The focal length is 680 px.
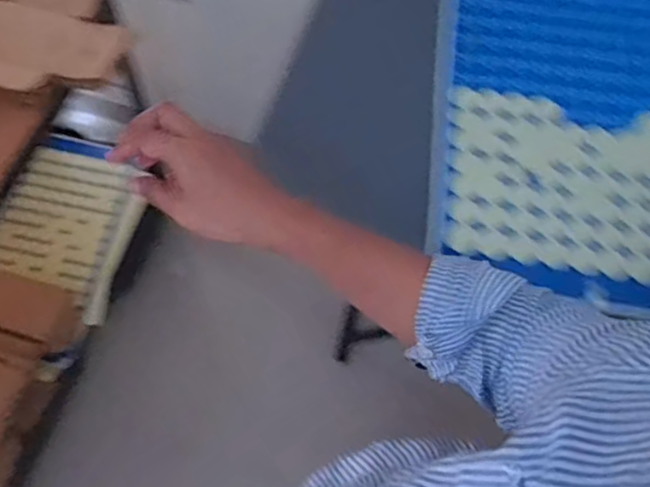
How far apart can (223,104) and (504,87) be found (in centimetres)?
73.7

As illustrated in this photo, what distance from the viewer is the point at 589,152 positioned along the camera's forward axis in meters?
0.751

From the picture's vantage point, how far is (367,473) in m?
0.479

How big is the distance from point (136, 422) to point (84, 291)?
0.296 m

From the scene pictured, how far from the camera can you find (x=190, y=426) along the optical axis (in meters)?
1.474

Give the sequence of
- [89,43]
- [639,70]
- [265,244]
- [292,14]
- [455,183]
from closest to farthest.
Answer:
[265,244] < [455,183] < [639,70] < [89,43] < [292,14]

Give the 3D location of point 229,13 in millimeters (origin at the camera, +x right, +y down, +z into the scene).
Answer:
(-184, -445, 1278)

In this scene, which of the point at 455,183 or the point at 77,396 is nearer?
the point at 455,183

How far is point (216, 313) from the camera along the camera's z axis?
148.5 cm

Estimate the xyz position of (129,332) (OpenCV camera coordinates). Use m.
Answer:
(-0.414, 0.186, 1.441)

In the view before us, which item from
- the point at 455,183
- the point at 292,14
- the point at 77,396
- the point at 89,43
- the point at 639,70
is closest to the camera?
the point at 455,183

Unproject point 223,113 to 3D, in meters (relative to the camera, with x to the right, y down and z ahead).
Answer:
(-0.212, -0.272, 1.389)

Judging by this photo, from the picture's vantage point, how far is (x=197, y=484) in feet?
4.816

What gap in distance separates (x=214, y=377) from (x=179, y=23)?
0.748 metres

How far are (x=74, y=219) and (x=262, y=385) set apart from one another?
53.8 centimetres

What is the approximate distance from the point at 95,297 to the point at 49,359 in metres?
0.157

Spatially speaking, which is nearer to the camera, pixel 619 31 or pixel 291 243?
pixel 291 243

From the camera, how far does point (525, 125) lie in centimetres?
75.6

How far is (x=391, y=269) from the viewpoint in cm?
48.8

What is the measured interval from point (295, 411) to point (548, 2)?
3.313ft

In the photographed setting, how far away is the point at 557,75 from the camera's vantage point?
2.573 feet

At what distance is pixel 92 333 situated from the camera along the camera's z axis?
141.1cm

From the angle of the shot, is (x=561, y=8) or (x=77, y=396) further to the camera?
(x=77, y=396)
